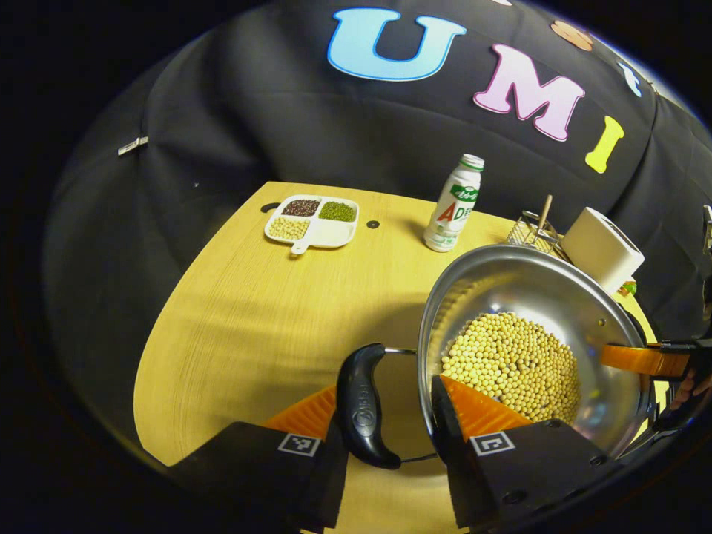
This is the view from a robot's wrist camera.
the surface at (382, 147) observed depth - 53.9 cm
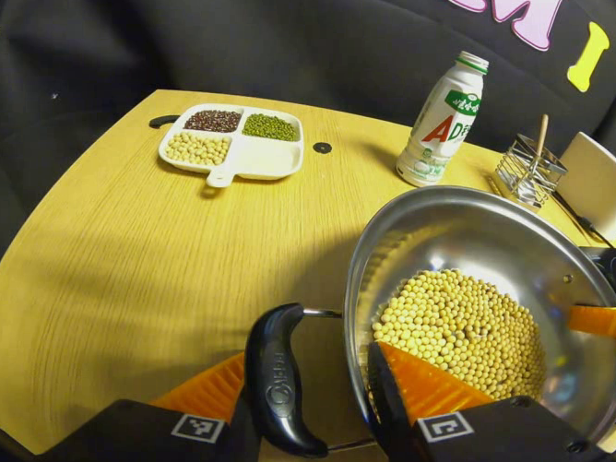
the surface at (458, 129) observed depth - 29.4 cm
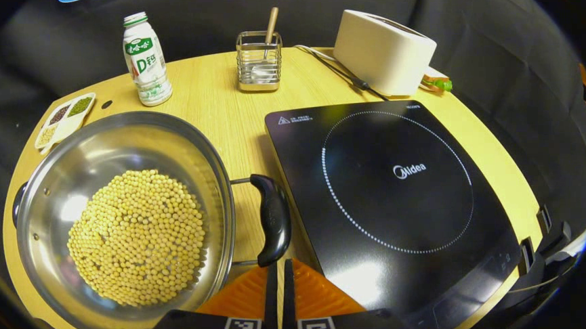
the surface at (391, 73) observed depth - 33.5 cm
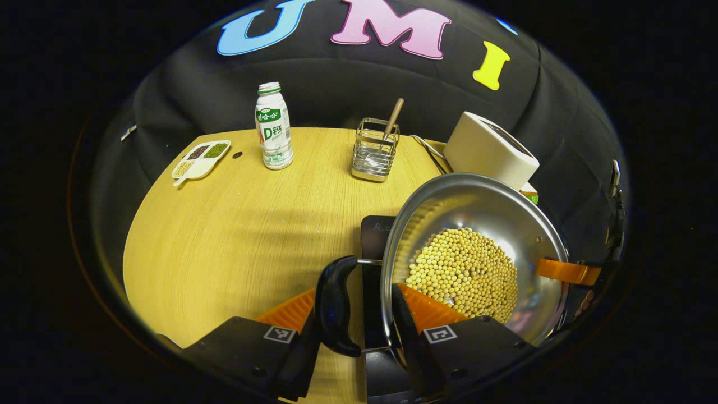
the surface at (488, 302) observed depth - 14.9 cm
